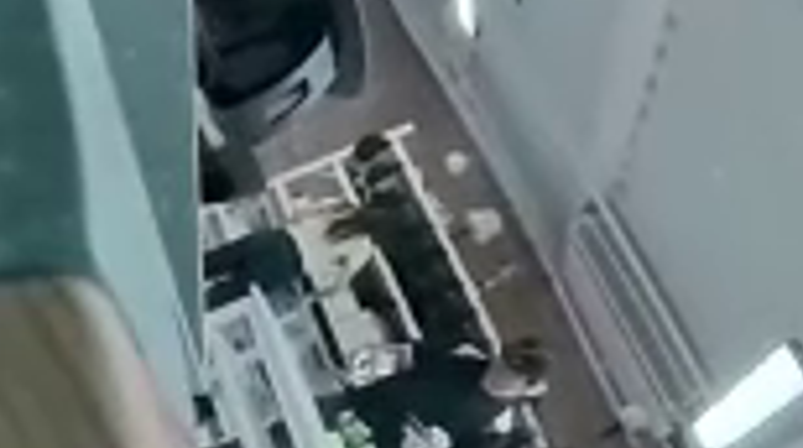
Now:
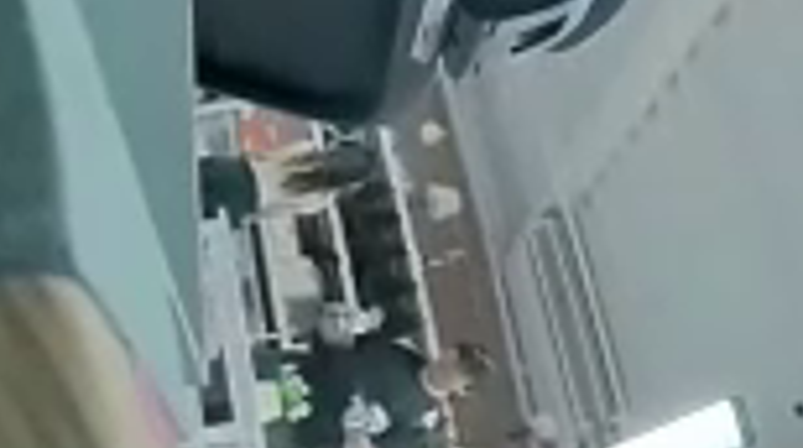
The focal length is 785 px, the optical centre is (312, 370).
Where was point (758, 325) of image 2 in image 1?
[796, 260]
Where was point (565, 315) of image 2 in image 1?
[626, 302]
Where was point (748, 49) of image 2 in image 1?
[714, 1]
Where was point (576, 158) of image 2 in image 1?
[597, 151]
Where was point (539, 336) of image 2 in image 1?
[608, 329]
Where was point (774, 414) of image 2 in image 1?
out of view
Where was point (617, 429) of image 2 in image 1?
[701, 402]
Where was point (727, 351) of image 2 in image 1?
[775, 295]
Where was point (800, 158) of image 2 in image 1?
[791, 91]
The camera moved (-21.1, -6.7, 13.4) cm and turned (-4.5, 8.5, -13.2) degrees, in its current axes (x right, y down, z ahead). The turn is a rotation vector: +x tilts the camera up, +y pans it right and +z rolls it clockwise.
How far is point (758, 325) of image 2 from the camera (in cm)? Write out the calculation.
Same point in image 1: (796, 260)
Lens distortion: too large to triangulate
Depth: about 296.8 cm
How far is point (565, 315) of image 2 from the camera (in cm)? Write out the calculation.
Same point in image 1: (626, 302)
Lens distortion: too large to triangulate
Depth: about 415.6 cm
